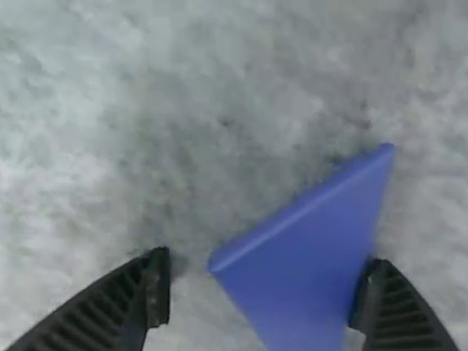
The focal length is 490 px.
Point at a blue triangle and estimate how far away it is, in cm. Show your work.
Pixel: (291, 272)
Endpoints: (226, 244), (356, 280)
Size in the image = sqrt((356 - 226)^2 + (280 - 244)^2) = 135 px
Physical size: about 3.1 cm
Depth = focal length * physical size / size in the image = 490 * 3.1 / 135 = 11.3 cm
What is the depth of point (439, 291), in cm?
12.1
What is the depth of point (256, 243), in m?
0.110
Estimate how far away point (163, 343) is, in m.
0.124
